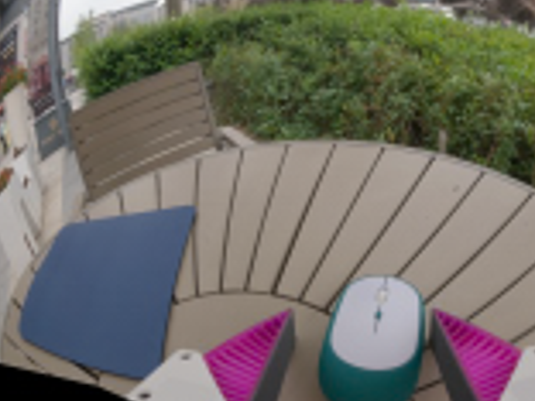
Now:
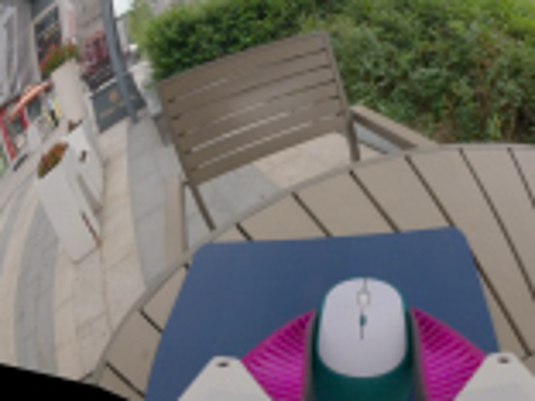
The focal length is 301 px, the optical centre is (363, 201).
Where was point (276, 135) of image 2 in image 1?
[155, 156]
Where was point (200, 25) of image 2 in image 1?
[127, 54]
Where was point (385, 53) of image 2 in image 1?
[289, 77]
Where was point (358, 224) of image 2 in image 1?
[143, 208]
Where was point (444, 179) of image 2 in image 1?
[215, 173]
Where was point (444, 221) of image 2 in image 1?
[195, 202]
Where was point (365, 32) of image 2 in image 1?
[270, 57]
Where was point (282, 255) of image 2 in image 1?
[98, 229]
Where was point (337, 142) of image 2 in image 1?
hidden
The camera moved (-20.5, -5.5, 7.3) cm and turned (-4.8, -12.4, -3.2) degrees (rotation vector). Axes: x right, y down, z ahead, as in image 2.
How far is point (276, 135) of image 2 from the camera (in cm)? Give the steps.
Same point in image 1: (155, 156)
Lens distortion: too large to triangulate
Depth by eye ≈ 73.2 cm
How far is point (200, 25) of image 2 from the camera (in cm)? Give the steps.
Same point in image 1: (127, 54)
Lens distortion: too large to triangulate
Depth by eye ≈ 211.2 cm
